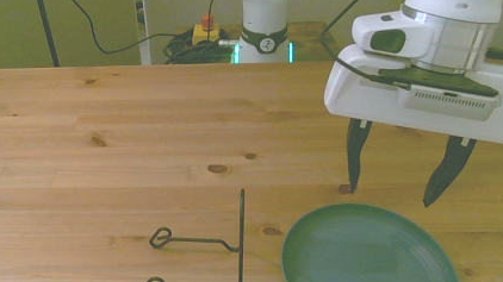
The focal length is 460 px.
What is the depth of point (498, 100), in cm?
46.6
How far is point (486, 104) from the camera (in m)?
0.469
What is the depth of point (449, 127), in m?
0.484
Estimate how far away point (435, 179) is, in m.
0.519
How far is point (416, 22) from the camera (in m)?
0.444
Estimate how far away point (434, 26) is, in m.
0.431
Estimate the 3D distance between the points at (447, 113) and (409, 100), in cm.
4.0
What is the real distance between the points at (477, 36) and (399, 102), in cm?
9.7
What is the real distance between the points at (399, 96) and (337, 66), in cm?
7.2
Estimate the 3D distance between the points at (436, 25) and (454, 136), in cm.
13.5
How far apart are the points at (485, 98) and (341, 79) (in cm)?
14.3
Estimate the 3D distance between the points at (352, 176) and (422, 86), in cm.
12.9
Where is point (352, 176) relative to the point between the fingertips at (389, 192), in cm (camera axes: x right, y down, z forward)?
-4.7, -2.0, -1.0
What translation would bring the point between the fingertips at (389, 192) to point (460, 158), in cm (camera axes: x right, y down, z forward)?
5.9, -4.5, -4.4
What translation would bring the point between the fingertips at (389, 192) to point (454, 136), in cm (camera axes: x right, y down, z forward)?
4.8, -7.0, -5.2
